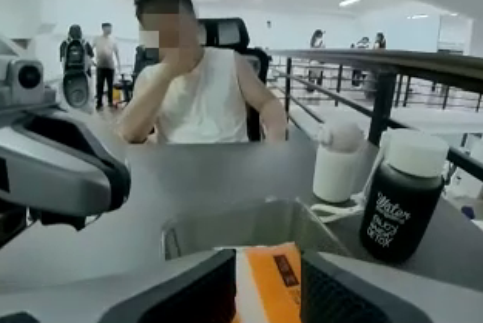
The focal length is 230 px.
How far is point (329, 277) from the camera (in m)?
0.083
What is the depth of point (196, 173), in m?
0.454
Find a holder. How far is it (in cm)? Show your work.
Position in the image: (226, 223)
Edge pixels: (163, 232), (327, 226)
Size in pixels = √((327 − 163)² + (232 − 226)²) = 164 px
Real size ≈ 14.1 cm
Distance from the camera = focal length × real size / size in pixels = 230 × 14.1 / 164 = 19.8 cm
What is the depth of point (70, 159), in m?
0.090
